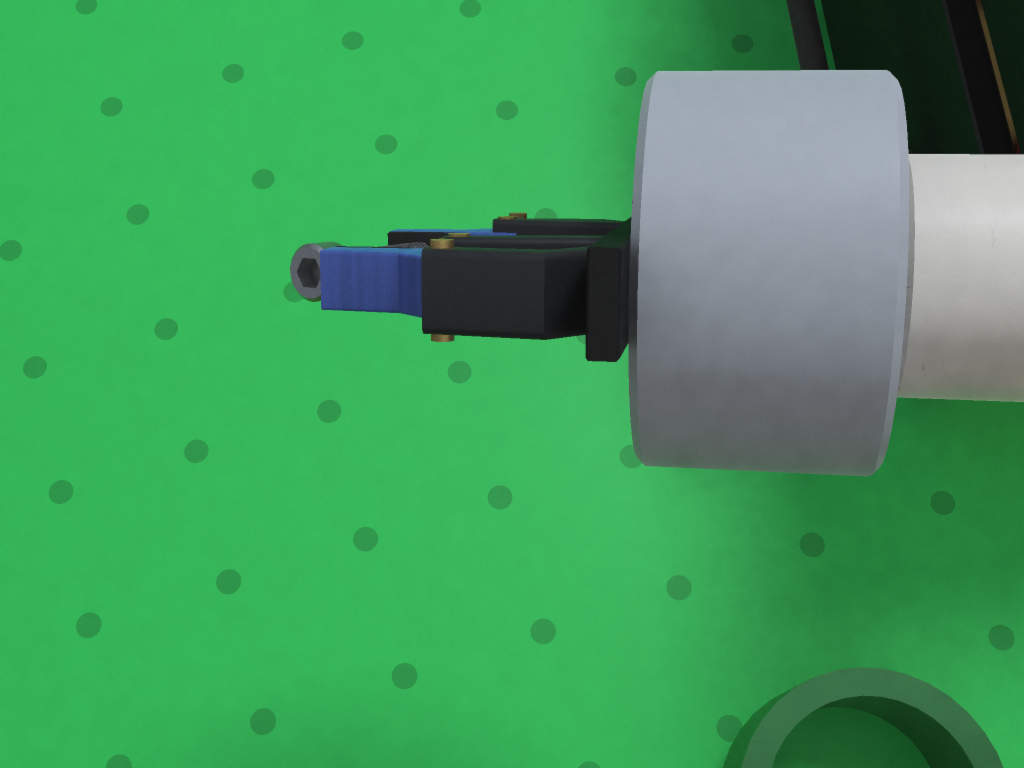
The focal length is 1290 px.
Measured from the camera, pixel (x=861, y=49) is 55.2 cm away.
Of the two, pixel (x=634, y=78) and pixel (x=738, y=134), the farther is pixel (x=634, y=78).
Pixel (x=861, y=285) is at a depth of 22.9 cm.
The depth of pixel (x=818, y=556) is 52.7 cm.
